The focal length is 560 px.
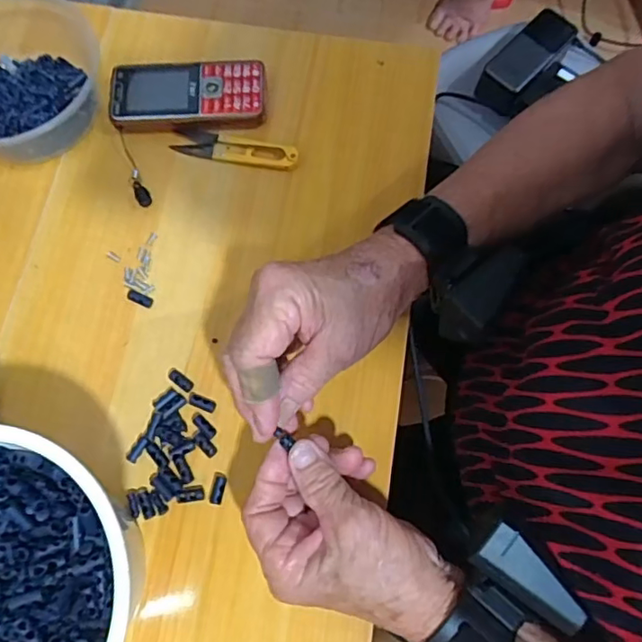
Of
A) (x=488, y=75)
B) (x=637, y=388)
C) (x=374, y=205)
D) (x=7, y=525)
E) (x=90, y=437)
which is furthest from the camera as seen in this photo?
(x=488, y=75)

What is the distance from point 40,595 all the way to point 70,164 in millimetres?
327

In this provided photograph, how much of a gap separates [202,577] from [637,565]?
0.26 metres

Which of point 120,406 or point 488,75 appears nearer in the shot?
point 120,406

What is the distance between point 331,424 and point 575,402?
0.532 ft

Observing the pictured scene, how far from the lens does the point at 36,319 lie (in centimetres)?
42.7

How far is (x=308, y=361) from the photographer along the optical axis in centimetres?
32.1

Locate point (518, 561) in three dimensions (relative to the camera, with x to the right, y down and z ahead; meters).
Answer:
(0.105, 0.128, 0.299)

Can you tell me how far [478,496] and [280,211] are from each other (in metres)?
0.27

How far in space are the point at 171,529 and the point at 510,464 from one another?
0.23m

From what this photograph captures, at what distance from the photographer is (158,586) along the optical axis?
1.192ft

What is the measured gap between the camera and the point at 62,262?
44.1 centimetres

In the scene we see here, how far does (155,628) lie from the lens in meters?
0.36

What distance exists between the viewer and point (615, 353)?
30.0 centimetres

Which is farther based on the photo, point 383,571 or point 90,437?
point 90,437

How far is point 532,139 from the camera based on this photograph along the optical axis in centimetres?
36.0

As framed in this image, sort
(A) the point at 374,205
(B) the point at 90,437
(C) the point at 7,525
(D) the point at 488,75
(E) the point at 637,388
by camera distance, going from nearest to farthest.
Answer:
(E) the point at 637,388
(C) the point at 7,525
(B) the point at 90,437
(A) the point at 374,205
(D) the point at 488,75

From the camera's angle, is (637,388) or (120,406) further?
(120,406)

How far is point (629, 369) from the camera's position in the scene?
0.947 feet

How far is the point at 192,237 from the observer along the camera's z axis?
1.464 feet

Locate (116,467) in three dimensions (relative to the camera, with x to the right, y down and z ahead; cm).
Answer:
(-14.2, 10.2, 39.2)

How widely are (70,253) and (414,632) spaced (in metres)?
0.36

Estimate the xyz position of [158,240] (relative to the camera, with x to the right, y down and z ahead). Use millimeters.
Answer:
(-128, -64, 444)
